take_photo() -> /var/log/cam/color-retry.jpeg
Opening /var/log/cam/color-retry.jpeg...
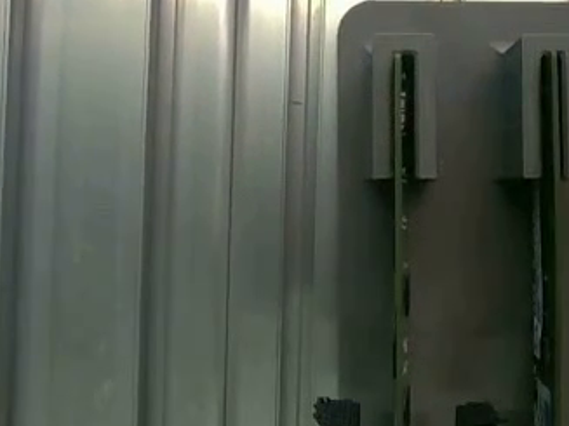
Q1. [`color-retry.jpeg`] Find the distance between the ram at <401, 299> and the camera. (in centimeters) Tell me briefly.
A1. About 16.9 cm.

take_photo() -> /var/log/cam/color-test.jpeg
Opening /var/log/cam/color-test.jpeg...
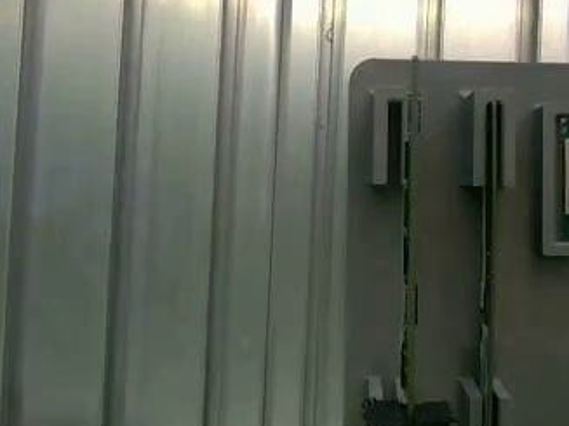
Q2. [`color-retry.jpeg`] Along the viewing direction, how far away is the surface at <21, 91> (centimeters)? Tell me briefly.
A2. 20.0 cm, roughly.

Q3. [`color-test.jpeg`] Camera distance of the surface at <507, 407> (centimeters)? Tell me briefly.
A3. 24.5 cm from the camera.

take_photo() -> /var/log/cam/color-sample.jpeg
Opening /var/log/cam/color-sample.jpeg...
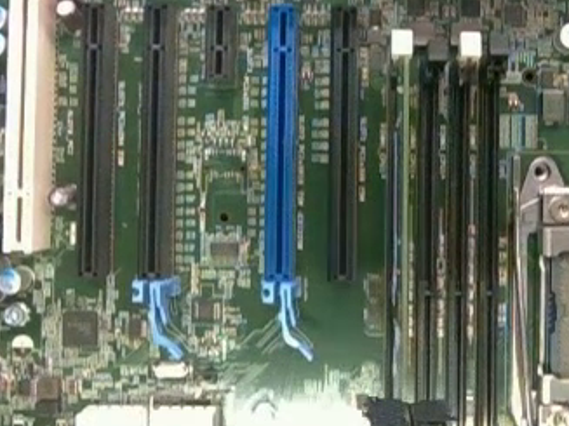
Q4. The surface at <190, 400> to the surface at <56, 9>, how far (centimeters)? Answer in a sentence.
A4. That's roughly 13.8 cm.

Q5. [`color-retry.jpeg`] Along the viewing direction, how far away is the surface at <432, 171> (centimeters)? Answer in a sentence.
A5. It's about 16.2 cm away.

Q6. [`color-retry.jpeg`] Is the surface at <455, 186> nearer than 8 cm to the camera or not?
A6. No

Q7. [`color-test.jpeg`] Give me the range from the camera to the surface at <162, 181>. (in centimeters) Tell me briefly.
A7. About 28.0 cm from the camera.

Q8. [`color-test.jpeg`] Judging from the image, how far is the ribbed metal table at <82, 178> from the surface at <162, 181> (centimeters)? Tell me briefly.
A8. Estimated: 3.2 cm.

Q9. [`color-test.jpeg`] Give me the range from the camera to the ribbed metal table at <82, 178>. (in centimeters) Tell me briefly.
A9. Estimated at 28.2 cm.

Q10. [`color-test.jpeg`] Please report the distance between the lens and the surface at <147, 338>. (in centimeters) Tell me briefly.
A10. Somewhere near 28.2 cm.

